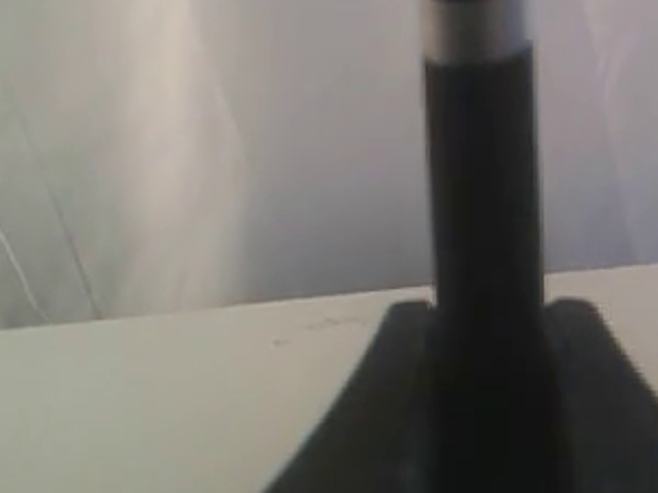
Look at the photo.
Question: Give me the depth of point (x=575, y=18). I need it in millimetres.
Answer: 656mm

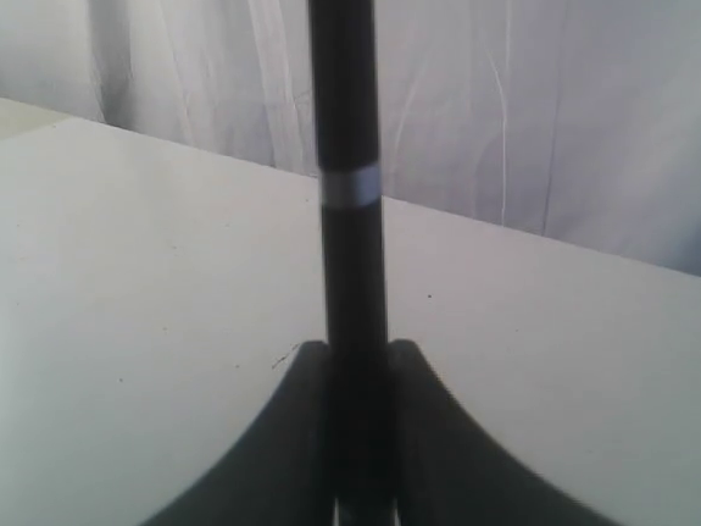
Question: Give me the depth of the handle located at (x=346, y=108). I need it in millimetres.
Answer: 88mm

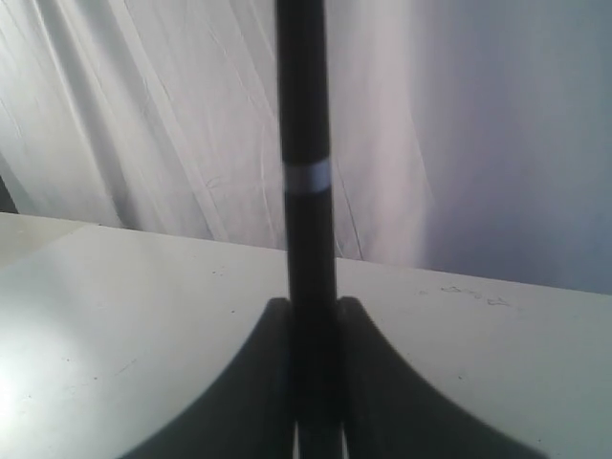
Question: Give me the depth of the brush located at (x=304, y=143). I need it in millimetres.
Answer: 89mm

